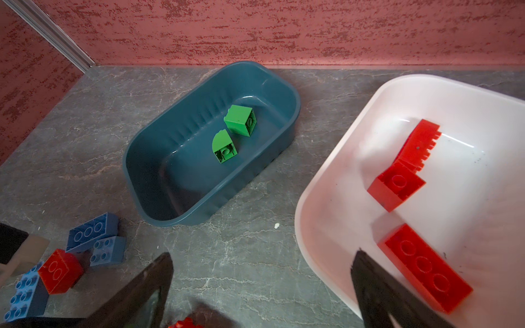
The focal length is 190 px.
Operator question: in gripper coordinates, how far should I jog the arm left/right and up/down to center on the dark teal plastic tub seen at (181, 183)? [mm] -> 121 millimetres left, then 78 millimetres down
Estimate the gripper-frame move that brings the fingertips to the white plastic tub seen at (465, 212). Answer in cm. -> 22.6 centimetres right, then 5.0 centimetres down, then 9.0 centimetres forward
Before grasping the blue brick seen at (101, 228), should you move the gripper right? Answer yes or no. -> no
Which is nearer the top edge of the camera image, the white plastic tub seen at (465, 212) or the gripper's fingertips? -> the white plastic tub seen at (465, 212)
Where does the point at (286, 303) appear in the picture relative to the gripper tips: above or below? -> below
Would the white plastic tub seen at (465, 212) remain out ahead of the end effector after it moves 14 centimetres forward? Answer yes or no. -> no
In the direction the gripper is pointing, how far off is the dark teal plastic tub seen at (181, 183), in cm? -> 18.7 centimetres
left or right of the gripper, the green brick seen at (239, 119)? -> left
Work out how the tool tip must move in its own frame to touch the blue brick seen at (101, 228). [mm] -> 229 millimetres left, then 118 millimetres down, then 139 millimetres forward
